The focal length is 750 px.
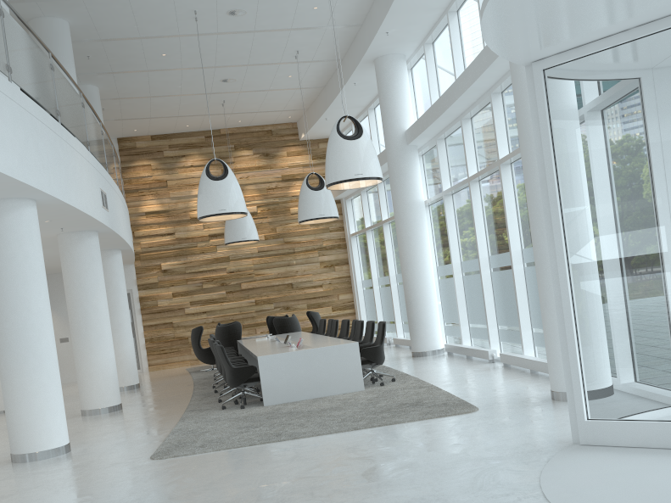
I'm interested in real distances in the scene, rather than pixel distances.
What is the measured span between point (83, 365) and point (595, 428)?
935 centimetres

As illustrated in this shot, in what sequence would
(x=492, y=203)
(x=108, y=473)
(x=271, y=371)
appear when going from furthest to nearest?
(x=492, y=203), (x=271, y=371), (x=108, y=473)

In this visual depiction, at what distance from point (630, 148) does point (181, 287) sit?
17.6 meters

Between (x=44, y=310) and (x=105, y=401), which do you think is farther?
(x=105, y=401)

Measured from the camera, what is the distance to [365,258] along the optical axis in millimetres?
21732

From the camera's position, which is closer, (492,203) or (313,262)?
(492,203)

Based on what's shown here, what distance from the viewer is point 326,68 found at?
58.3ft

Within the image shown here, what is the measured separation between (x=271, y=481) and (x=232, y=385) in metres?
4.88

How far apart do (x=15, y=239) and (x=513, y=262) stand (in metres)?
6.90

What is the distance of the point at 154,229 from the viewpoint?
21.9 m

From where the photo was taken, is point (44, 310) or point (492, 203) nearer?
point (44, 310)

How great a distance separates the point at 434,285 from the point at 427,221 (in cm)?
156

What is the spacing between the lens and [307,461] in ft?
22.2

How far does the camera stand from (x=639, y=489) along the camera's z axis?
4588mm

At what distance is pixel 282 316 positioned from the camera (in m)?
20.6

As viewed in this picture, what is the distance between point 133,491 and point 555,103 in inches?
191

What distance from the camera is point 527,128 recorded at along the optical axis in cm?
820

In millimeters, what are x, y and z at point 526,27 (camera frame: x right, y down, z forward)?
(1314, -1536, 5241)

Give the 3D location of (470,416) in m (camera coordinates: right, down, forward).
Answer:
(1.44, 1.76, 7.91)

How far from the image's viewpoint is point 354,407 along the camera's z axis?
9524mm

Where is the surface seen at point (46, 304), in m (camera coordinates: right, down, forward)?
(-3.49, 0.65, 9.22)

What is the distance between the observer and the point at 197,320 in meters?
21.8

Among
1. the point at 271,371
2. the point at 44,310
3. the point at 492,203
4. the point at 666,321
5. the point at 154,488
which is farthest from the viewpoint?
the point at 492,203
